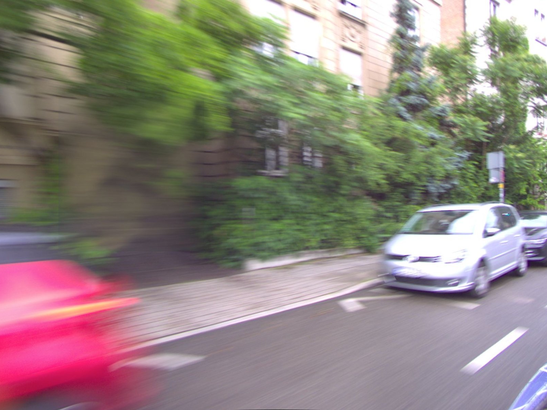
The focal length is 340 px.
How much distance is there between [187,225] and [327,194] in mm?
4329

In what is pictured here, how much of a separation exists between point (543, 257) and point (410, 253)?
4929 mm

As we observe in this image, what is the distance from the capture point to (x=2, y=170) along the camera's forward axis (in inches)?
275

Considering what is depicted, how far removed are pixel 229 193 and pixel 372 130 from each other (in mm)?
4735

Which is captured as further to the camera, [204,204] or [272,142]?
[204,204]

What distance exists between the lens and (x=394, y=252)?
630 centimetres

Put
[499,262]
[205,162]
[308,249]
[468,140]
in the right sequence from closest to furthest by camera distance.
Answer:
1. [499,262]
2. [308,249]
3. [205,162]
4. [468,140]

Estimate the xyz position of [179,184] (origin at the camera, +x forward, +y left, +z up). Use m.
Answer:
(12.33, 3.41, 0.71)

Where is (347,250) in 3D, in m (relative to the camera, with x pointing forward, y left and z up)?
(10.10, -2.19, -1.32)

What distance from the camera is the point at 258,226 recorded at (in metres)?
7.90

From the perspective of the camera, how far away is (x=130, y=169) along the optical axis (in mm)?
16824

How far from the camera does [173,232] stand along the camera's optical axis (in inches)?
505

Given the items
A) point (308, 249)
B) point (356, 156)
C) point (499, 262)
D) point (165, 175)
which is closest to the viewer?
point (499, 262)

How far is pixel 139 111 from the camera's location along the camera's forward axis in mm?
5927

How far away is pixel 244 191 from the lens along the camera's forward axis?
25.0 feet

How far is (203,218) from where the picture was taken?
31.5ft

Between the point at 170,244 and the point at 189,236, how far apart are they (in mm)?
1421

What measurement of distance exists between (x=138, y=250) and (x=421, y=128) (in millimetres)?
10497

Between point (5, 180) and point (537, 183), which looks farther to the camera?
point (537, 183)

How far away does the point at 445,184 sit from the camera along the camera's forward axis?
43.6 feet

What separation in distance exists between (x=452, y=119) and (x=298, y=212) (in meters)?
9.35

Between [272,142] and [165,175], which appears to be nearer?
[272,142]

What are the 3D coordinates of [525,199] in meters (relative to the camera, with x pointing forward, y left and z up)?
(23.98, -18.01, 0.39)
